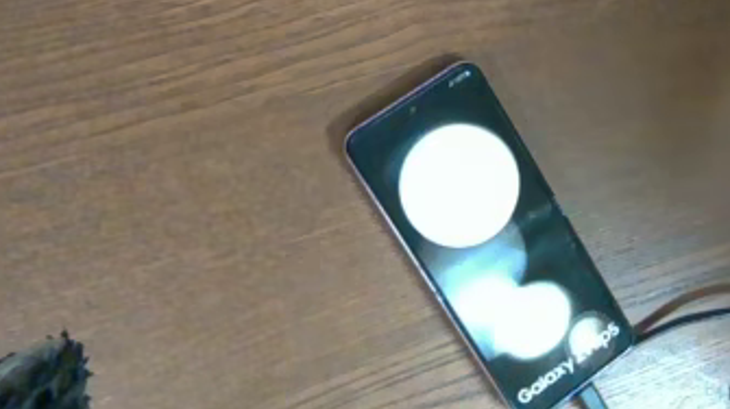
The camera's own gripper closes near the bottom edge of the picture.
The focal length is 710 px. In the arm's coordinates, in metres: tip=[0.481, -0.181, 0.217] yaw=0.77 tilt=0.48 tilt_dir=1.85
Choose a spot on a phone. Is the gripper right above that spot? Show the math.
Phone: pixel (436, 151)
Where the gripper would land: (302, 198)
Error right in the picture ≈ 0.058 m
Error up in the picture ≈ 0.021 m
Picture right, in the arm's axes = (cos(yaw), sin(yaw)) = (cos(0.77), sin(0.77)) = (0.718, 0.696)
Picture up, in the arm's axes = (-sin(yaw), cos(yaw)) = (-0.696, 0.718)
Move = error right * picture right + error up * picture up = 0.058 * (0.718, 0.696) + 0.021 * (-0.696, 0.718) = (0.027, 0.055) m
New position = tip + move = (0.481, -0.181) + (0.027, 0.055) = (0.508, -0.126) m
Length of the move = sqrt(0.027^2 + 0.055^2) = 0.061 m
Lined up (within 0.02 m)? 0.061 >= 0.02, so no
